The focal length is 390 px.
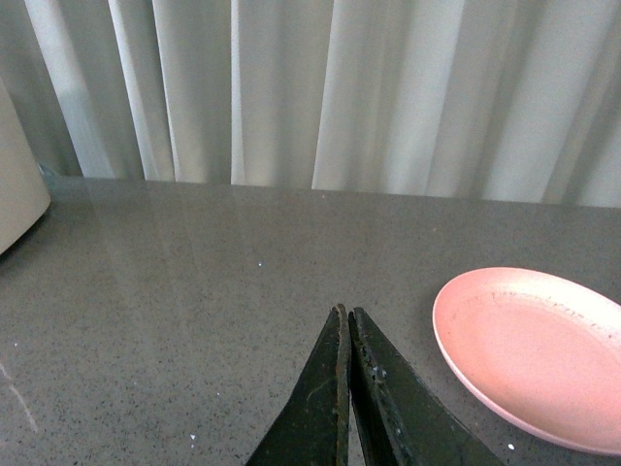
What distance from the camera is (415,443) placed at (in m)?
0.058

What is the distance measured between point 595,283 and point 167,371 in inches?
20.73

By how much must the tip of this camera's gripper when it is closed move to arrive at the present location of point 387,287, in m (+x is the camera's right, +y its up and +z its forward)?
(0.089, -0.041, 0.387)

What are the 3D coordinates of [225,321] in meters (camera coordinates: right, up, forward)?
(-0.095, -0.094, 0.436)

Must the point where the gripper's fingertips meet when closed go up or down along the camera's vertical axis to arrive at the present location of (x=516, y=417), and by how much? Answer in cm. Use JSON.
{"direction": "down", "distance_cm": 12.1}

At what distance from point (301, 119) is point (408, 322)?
40.5 cm

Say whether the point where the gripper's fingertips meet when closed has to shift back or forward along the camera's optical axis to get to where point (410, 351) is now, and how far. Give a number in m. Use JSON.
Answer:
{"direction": "forward", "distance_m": 0.298}

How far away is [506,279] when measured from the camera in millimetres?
474

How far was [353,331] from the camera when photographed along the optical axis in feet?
0.285

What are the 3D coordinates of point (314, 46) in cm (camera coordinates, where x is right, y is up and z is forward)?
(0.8, 30.2, 60.6)

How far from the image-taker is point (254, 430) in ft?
1.067

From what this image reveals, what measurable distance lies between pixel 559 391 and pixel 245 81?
57.3cm

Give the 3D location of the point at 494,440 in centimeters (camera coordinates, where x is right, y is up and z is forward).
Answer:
(15.3, -16.8, 31.9)

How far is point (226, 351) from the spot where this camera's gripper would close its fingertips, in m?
0.326

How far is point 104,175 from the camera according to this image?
30.36 inches

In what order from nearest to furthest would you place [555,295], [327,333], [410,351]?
[327,333], [410,351], [555,295]

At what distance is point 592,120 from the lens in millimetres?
629

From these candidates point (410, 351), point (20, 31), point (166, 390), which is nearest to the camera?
point (166, 390)

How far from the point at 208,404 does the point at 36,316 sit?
0.254 m

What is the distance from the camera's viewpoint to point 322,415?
0.063m

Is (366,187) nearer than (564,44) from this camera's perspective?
No

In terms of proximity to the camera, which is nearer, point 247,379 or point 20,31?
point 247,379

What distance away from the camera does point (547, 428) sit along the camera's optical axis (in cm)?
32.2

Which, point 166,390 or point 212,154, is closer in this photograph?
point 166,390

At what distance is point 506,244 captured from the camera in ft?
1.893

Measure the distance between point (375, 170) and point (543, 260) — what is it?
313 mm

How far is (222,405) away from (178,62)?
51.9cm
